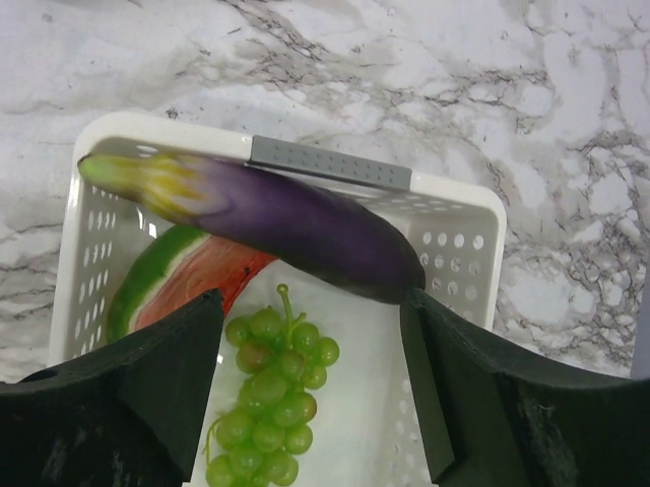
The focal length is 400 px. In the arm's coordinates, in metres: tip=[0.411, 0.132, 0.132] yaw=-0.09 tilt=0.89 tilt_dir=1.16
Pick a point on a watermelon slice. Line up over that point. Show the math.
Watermelon slice: at (188, 261)
Spot straight below the gripper: (260, 273)
Offset right in the picture ≈ -0.042 m
Offset up in the picture ≈ 0.010 m
Picture right, in the arm's axes = (cos(yaw), sin(yaw)) = (cos(-0.09), sin(-0.09)) = (0.996, -0.090)
Picture up, in the arm's axes = (-sin(yaw), cos(yaw)) = (0.090, 0.996)
Move = offset right × picture right + offset up × picture up = -0.042 × (0.996, -0.090) + 0.010 × (0.090, 0.996) = (-0.041, 0.014) m
Target = tip + move = (0.411, 0.132) + (-0.041, 0.014) = (0.370, 0.146) m
Length of the move = √((-0.041)² + 0.014²) = 0.043 m
Lined up to begin with (within 0.02 m)? 0.043 ≥ 0.02, so no
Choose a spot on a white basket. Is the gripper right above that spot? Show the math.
White basket: at (367, 431)
Spot straight below the gripper: (260, 273)
Offset right in the picture ≈ 0.079 m
Offset up in the picture ≈ -0.122 m
Picture right, in the arm's axes = (cos(yaw), sin(yaw)) = (cos(-0.09), sin(-0.09)) = (0.996, -0.090)
Picture up, in the arm's axes = (-sin(yaw), cos(yaw)) = (0.090, 0.996)
Move = offset right × picture right + offset up × picture up = 0.079 × (0.996, -0.090) + (-0.122) × (0.090, 0.996) = (0.068, -0.129) m
Target = tip + move = (0.411, 0.132) + (0.068, -0.129) = (0.479, 0.003) m
Length of the move = √(0.068² + (-0.129)²) = 0.146 m
Lined up (within 0.02 m)? 0.146 ≥ 0.02, so no
